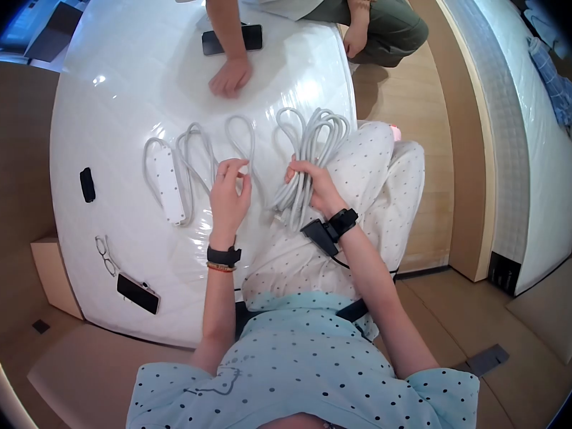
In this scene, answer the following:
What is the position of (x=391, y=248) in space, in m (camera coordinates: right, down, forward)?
(0.226, 0.072, 0.427)

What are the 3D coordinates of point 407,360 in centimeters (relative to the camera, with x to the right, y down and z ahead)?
(16.4, 19.1, 21.1)

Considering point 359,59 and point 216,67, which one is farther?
point 359,59

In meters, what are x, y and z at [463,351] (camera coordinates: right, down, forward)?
(0.576, 0.429, 0.421)

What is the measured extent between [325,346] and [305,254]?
20.6 centimetres

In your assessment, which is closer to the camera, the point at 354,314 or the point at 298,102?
the point at 354,314

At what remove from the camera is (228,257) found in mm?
360

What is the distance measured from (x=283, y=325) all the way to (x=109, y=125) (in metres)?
0.729

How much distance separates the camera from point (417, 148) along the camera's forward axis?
18.71 inches

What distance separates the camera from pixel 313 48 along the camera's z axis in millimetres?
428

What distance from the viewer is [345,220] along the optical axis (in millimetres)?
370

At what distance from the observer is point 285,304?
36.2 centimetres

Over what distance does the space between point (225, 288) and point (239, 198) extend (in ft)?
0.516

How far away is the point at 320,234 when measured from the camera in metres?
0.390

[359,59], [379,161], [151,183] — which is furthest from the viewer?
[359,59]

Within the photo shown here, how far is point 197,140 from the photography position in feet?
1.516

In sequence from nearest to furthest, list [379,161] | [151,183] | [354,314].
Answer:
[354,314], [379,161], [151,183]

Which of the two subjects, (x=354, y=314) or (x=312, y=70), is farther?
(x=312, y=70)

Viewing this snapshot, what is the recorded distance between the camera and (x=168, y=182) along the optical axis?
45.3 centimetres

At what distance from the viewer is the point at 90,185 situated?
0.501 meters

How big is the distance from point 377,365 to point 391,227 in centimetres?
30.1

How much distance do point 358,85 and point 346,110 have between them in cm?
55.9

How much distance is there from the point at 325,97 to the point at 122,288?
2.663ft
